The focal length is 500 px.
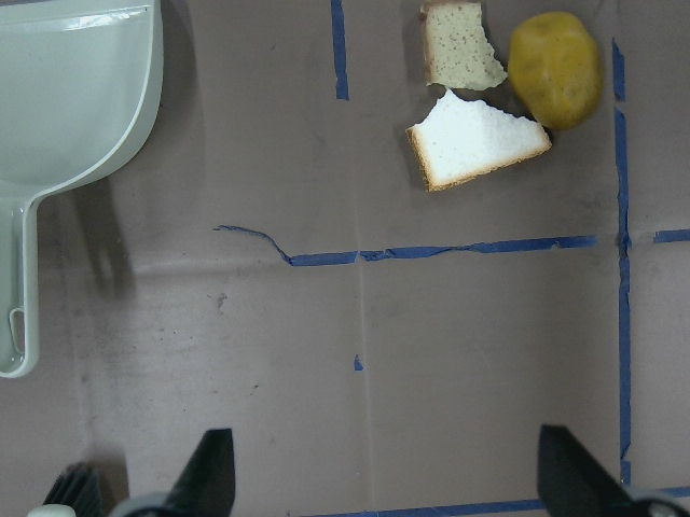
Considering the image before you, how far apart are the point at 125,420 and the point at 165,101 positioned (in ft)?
0.925

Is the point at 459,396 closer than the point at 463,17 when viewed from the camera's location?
No

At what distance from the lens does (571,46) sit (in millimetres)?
376

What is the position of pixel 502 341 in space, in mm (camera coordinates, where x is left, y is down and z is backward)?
(-138, 74, -445)

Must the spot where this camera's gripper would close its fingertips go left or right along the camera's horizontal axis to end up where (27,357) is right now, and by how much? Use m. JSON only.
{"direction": "left", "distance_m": 0.234}

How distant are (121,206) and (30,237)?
82 millimetres

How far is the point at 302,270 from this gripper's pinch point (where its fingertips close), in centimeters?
28.5

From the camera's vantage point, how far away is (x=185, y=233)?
433mm

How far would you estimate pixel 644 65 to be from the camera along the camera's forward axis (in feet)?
1.392

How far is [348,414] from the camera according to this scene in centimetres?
44.9

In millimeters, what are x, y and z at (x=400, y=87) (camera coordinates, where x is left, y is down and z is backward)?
(-45, -145, -424)

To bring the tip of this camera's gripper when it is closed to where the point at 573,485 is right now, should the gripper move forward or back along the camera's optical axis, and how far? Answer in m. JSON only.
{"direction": "back", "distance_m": 0.037}

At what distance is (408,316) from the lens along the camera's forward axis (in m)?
0.442

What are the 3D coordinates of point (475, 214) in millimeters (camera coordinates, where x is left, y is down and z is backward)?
(-111, -38, -435)

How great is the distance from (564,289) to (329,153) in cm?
23.7

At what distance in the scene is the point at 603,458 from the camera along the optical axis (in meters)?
0.455

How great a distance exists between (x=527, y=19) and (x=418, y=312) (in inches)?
10.08

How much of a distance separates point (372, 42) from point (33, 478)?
489 mm

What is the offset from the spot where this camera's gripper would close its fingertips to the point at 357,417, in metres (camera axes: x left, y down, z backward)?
(0.003, 0.085, -0.289)

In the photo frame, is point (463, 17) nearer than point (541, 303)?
Yes

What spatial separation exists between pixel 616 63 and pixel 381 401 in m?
0.355

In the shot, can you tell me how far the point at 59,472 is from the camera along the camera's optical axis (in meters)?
0.451

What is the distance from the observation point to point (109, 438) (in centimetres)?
44.8

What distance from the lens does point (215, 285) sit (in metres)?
0.437
